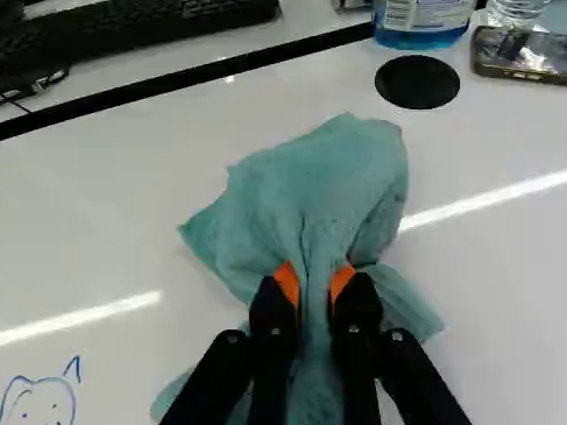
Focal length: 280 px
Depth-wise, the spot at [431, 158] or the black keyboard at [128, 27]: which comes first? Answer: It's the spot at [431, 158].
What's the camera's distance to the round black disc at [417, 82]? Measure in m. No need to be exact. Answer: I'd say 0.29m.
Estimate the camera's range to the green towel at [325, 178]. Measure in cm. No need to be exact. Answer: That's 17cm.
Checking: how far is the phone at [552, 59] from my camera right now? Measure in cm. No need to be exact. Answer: Its depth is about 26cm.
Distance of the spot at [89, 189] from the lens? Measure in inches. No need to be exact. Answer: The depth is 12in.
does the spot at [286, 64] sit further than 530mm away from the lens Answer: no
